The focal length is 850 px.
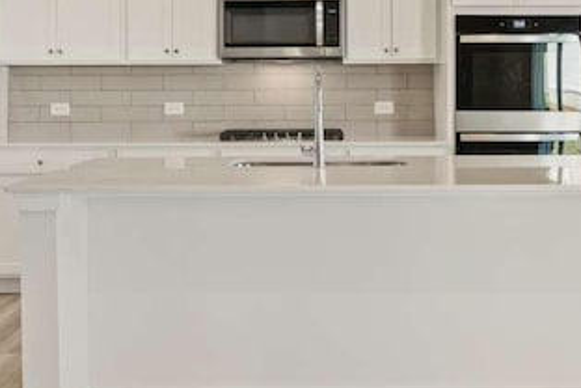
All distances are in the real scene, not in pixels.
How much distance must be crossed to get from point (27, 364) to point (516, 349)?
1.68 m

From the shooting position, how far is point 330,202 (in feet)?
9.88

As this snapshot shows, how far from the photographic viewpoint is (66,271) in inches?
111

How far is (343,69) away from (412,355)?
264cm

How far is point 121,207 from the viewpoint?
301 centimetres

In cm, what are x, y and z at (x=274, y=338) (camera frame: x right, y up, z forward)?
(-6, -51, 308)

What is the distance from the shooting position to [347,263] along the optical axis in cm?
305

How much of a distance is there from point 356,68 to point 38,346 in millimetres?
3143

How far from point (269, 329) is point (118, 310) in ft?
1.77

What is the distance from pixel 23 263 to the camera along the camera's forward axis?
2.74 meters

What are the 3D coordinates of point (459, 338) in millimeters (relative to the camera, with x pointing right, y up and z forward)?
(598, -508, 3078)

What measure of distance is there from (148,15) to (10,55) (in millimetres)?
869

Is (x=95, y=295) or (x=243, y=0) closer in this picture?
(x=95, y=295)

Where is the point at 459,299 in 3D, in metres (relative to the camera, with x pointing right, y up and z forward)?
(0.60, -0.37, 3.06)

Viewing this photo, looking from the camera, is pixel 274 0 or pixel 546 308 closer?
pixel 546 308

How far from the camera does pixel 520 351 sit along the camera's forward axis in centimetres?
308

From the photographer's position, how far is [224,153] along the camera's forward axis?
4.88 m

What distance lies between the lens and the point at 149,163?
3.25m

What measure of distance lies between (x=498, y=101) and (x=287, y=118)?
1.33 meters

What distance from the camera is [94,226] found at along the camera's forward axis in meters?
3.02

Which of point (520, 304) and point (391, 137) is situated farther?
point (391, 137)
